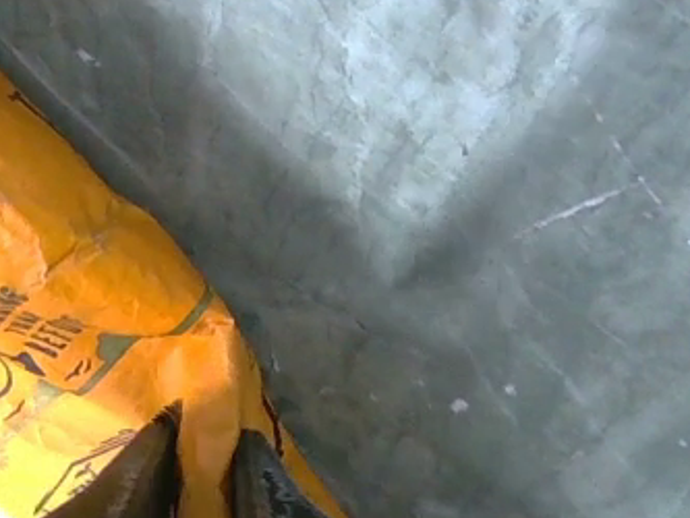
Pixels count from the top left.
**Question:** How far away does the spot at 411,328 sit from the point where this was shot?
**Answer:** Estimated at 14.5 cm.

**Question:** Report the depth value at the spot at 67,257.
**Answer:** Its depth is about 12.6 cm.

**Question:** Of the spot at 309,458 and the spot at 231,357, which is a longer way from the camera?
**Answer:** Looks like the spot at 309,458.

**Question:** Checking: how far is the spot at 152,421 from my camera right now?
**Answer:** The spot at 152,421 sits about 13.6 cm away.

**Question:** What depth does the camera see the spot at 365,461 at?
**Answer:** Depth: 17.2 cm.

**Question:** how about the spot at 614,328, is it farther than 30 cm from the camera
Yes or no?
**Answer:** no

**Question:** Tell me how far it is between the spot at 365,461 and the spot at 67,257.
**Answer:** My estimate is 8.0 cm.

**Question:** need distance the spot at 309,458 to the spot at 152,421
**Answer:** It's about 5.3 cm.

